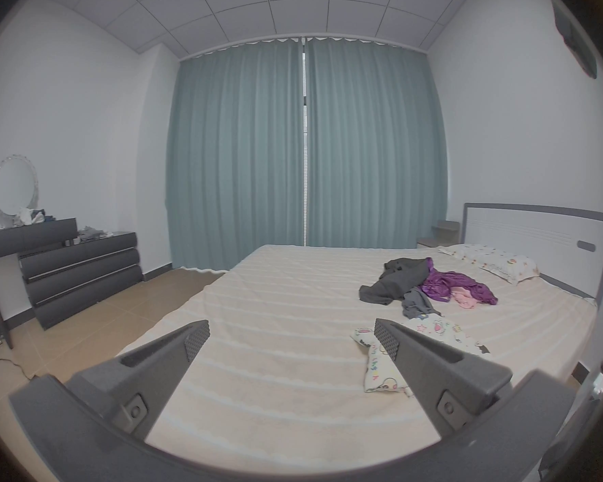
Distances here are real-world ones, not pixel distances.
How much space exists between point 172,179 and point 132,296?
138.1cm

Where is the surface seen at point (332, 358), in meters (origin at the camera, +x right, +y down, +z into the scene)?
(0.074, 0.270, 0.361)

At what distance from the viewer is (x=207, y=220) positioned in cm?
184.8

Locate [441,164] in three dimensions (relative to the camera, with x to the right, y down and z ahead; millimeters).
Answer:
(1600, -848, 1605)

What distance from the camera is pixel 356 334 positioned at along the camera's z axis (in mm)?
418

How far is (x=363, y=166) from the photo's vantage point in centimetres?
165.1

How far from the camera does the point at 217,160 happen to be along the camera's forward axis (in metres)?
1.703

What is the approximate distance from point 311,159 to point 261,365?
1718mm

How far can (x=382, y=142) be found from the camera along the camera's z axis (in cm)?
158.9

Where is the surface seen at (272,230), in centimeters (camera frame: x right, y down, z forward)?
(-29.5, -10.9, 180.8)

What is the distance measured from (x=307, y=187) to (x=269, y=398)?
1674mm

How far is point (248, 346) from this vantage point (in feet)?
1.280

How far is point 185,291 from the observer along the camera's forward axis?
143.5 cm

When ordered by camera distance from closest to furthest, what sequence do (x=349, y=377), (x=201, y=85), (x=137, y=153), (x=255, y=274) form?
(x=349, y=377), (x=255, y=274), (x=137, y=153), (x=201, y=85)

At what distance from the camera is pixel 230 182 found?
174.4 centimetres

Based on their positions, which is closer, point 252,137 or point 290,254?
point 290,254

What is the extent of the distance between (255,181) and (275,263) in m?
1.048

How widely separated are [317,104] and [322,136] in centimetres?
36.5

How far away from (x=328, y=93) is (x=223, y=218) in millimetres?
1782

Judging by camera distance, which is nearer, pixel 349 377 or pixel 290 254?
pixel 349 377

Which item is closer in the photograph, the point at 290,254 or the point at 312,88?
the point at 290,254

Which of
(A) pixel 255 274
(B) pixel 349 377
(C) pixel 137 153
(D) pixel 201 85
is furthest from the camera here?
(D) pixel 201 85

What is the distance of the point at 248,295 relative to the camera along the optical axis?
0.662 meters
